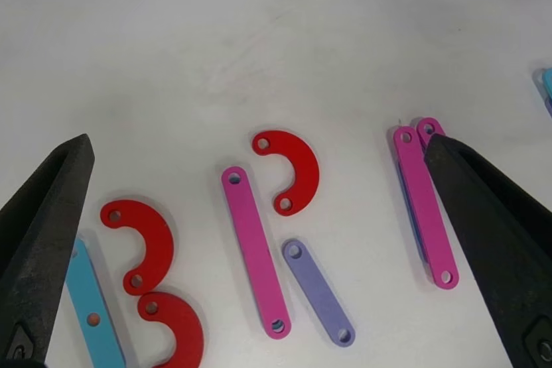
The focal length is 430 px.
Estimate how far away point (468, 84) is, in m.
0.367
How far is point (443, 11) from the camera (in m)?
0.378
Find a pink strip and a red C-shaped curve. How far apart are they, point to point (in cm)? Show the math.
Pink strip: at (235, 180), depth ~ 33.3 cm
Red C-shaped curve: at (125, 213), depth ~ 32.0 cm
Gap in the image plane ~ 8.5 cm
Depth gap = 33.3 - 32.0 = 1.3 cm
Total distance = sqrt(gap in the image plane**2 + depth gap**2) = sqrt(8.5**2 + 1.3**2) = 8.6 cm
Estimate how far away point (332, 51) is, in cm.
36.2
